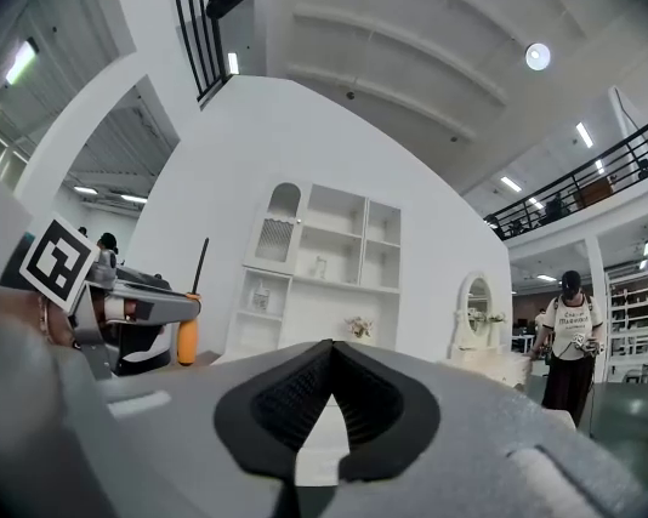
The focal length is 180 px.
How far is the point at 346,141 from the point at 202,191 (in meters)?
1.36

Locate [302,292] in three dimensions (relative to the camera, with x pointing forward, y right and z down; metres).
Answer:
(1.232, -0.145, 0.231)

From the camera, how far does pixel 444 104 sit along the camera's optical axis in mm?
3120

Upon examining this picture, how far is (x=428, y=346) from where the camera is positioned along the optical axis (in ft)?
4.26

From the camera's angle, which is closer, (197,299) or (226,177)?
(197,299)

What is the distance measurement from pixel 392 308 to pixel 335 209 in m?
0.85

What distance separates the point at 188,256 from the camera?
1116 millimetres

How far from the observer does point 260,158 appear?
1364mm

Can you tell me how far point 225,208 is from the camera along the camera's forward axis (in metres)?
1.23

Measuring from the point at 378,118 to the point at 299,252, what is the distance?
4324mm

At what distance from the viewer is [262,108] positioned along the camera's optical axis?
4.928 feet

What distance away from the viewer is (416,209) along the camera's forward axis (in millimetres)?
1545

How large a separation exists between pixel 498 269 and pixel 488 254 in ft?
0.82

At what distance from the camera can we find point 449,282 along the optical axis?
1.46 metres

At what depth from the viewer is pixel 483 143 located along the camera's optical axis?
327.4 centimetres

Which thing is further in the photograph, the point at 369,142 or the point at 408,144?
the point at 408,144

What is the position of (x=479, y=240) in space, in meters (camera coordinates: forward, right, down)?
(1.661, 1.743, -0.194)

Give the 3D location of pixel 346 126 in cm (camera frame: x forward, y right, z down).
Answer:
(162.8, 22.2, -136.4)

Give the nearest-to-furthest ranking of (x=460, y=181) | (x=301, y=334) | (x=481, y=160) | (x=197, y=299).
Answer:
(x=197, y=299), (x=301, y=334), (x=481, y=160), (x=460, y=181)

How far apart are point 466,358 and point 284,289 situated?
151.0cm

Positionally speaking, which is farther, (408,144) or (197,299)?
(408,144)

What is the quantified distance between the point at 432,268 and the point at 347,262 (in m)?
0.78

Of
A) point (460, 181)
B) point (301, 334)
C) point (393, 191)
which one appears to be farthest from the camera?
point (460, 181)
